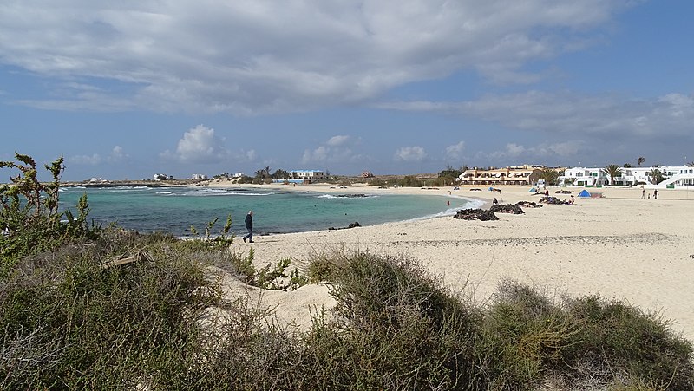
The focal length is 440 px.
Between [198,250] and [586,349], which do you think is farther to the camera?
[198,250]

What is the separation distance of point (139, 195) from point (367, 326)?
261 feet

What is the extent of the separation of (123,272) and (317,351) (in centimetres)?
220

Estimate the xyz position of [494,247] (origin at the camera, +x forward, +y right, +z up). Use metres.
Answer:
(15.95, 5.30, -1.88)

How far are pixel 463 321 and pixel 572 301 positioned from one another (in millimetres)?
2135

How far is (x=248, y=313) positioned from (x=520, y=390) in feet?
7.60

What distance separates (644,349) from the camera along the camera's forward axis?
4.29 m

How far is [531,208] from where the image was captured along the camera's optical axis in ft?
117

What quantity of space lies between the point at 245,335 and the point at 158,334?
741mm

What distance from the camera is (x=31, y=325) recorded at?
3143 millimetres

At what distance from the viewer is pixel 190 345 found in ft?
10.2

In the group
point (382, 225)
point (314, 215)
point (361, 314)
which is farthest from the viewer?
point (314, 215)

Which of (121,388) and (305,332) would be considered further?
(305,332)

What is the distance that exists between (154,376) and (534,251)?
47.2ft

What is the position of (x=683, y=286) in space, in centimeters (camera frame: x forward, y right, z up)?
(990, 752, -204)

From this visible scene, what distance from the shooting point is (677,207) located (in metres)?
35.7

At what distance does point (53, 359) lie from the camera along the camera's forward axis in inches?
114

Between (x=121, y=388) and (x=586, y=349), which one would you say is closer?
(x=121, y=388)

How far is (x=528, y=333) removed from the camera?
13.8 feet

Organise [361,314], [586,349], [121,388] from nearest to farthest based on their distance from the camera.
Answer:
[121,388] → [361,314] → [586,349]

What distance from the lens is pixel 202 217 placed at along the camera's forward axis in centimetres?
3306

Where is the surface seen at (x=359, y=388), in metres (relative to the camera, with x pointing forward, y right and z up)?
(2.74, 0.08, -1.20)

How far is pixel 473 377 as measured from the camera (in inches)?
136
